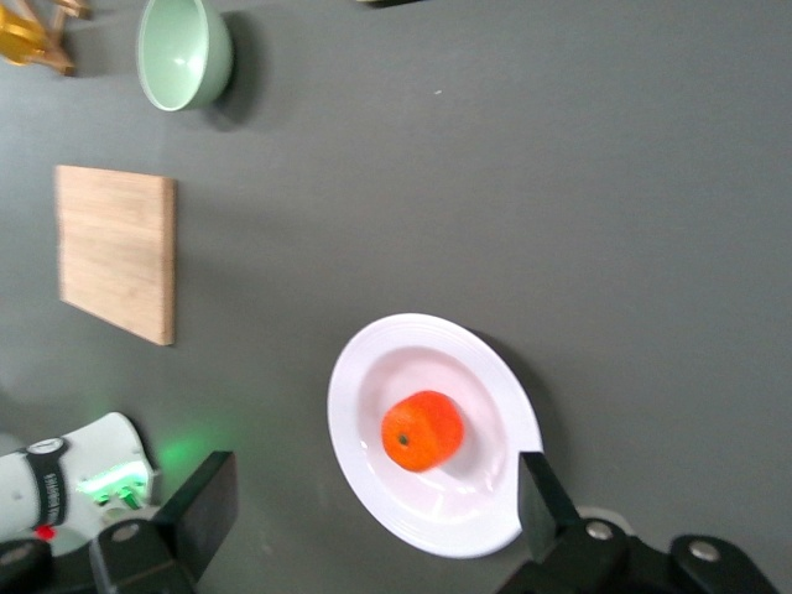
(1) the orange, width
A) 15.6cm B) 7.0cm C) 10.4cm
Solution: B
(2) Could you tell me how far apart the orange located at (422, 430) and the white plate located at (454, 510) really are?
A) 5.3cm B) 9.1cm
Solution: B
